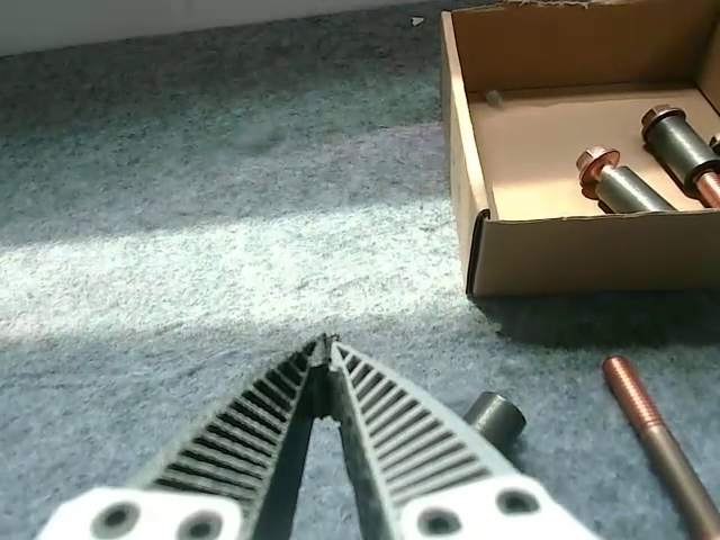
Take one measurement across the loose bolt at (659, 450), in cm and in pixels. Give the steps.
Real span ≈ 1.0 cm
Edges: (649, 456), (677, 441)
Apparent span = √((677 − 649)² + (456 − 441)²) = 32 px
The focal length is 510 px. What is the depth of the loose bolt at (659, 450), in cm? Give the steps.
Distance from the camera = focal length × real span / apparent span = 510 × 1.0 / 32 = 15.9 cm
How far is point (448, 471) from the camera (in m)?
0.085
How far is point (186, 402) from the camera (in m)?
0.202
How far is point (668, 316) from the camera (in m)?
0.204
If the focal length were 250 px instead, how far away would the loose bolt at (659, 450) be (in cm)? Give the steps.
Distance from the camera = focal length × real span / apparent span = 250 × 1.0 / 32 = 7.8 cm
